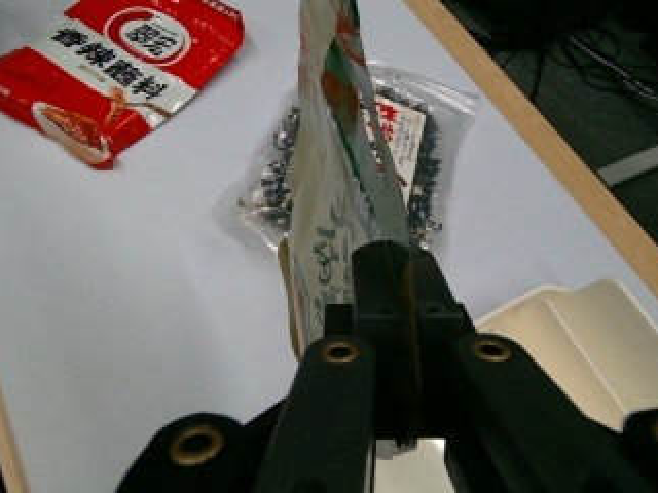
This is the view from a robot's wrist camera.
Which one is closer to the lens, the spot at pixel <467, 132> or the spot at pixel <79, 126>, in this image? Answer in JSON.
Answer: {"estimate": "spot at pixel <79, 126>"}
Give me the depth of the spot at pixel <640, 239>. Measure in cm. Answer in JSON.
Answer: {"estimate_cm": 45.8}
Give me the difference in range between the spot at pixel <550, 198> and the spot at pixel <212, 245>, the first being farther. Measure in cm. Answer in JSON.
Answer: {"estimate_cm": 8.4}
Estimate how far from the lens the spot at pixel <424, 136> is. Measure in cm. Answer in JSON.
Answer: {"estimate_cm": 42.6}
